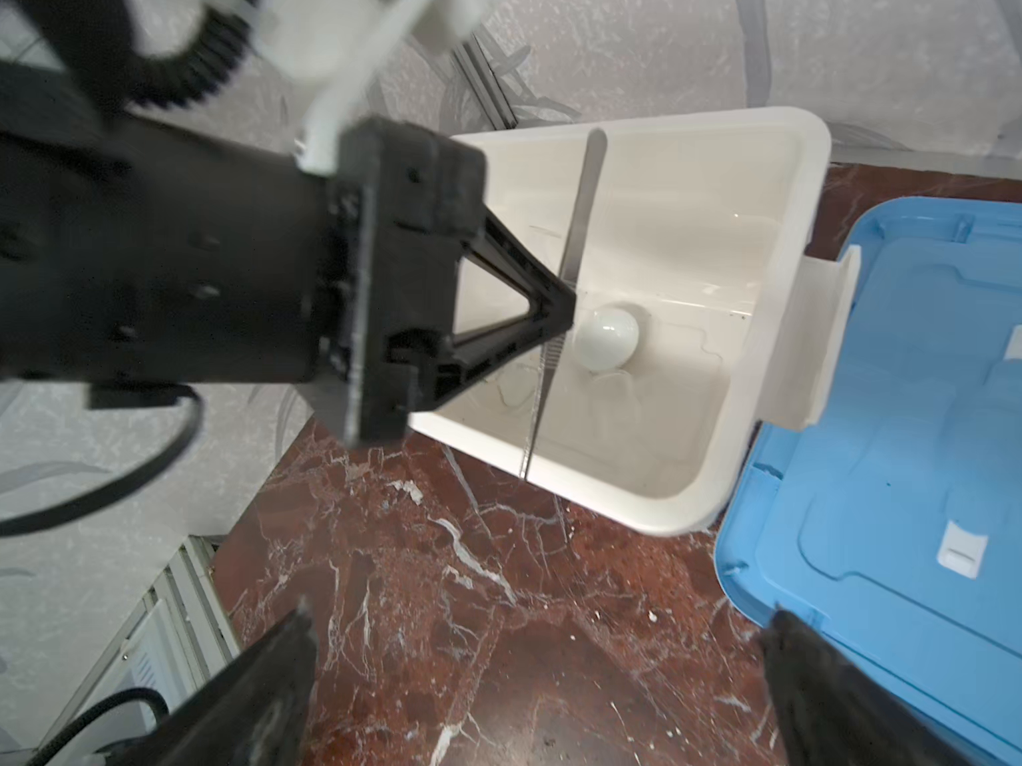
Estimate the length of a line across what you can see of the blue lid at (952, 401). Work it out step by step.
Actual size ≈ 33.7 cm
Opposite edges: (952, 200), (952, 730)
Size in pixels = 730 - 200 = 530 px
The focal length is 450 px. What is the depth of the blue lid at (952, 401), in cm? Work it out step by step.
Depth = focal length · actual size / size in pixels = 450 · 33.7 / 530 = 28.6 cm
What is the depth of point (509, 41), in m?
0.597
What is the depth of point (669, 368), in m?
0.405
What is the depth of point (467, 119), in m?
0.692
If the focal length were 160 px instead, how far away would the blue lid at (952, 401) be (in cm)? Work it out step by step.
Depth = focal length · actual size / size in pixels = 160 · 33.7 / 530 = 10.2 cm
